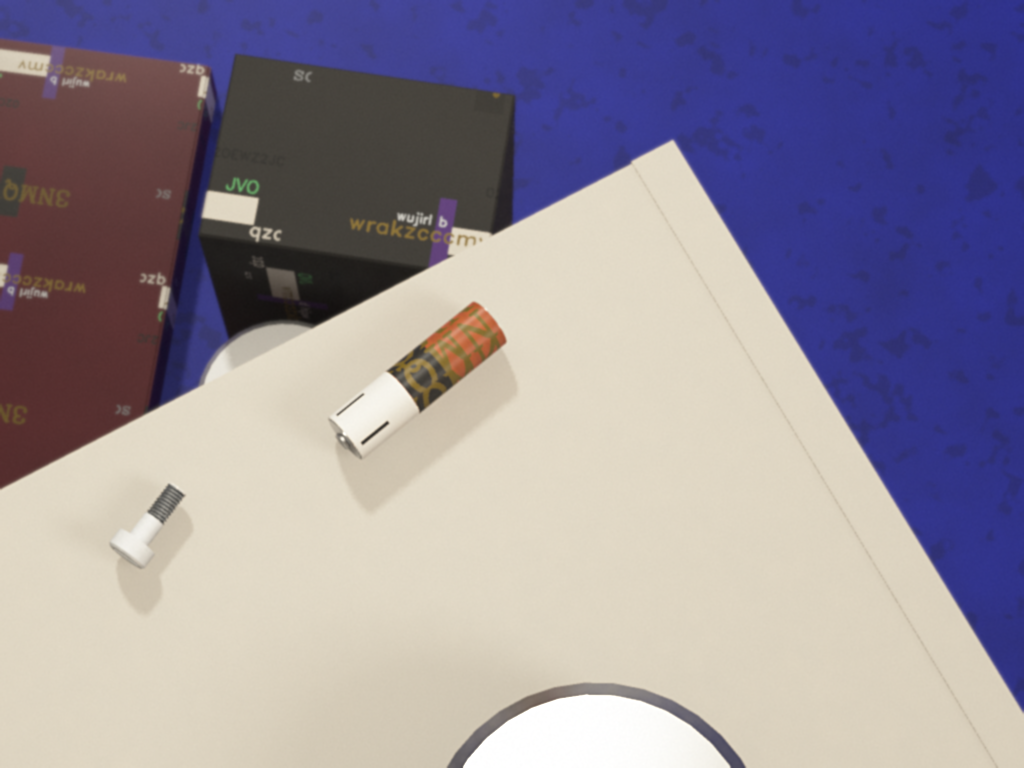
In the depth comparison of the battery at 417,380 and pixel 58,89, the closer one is the battery at 417,380.
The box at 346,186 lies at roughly 35 in from the camera.
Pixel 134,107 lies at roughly 42 in from the camera.
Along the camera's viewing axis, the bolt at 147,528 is 28 in out.
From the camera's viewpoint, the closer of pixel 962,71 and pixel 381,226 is pixel 381,226.
